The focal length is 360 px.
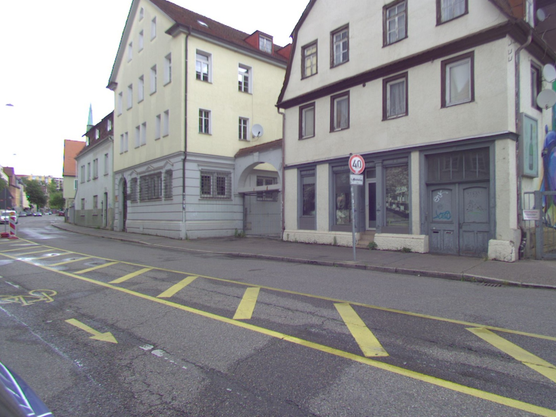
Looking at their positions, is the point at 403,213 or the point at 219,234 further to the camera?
the point at 219,234

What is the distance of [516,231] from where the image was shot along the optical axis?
32.3 feet

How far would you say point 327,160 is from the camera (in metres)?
15.4

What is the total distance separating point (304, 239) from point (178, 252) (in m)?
5.48

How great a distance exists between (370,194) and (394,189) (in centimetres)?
142

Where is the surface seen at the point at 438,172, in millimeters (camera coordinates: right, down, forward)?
(5931, -1299, 12886)

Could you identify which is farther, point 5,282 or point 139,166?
point 139,166

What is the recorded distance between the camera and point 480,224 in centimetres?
1079

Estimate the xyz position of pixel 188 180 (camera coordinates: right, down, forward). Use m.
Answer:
(-4.75, -1.48, 19.38)

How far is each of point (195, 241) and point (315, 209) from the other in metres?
6.88

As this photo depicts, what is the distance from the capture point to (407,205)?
500 inches

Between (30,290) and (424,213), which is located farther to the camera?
(424,213)

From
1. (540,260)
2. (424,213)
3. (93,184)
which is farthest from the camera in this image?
(93,184)

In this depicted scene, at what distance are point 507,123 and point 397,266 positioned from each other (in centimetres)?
518

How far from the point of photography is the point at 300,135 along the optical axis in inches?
659

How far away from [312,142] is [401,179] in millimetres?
4735

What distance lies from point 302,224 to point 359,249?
357cm

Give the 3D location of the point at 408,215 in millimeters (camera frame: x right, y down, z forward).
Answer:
(4721, 262, 12687)

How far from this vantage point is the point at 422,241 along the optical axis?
11.9 meters

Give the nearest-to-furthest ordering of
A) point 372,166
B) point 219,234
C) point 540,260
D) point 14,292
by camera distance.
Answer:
point 14,292, point 540,260, point 372,166, point 219,234

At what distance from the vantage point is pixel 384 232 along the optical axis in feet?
43.2

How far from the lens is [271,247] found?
15698mm

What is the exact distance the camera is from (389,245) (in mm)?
12820
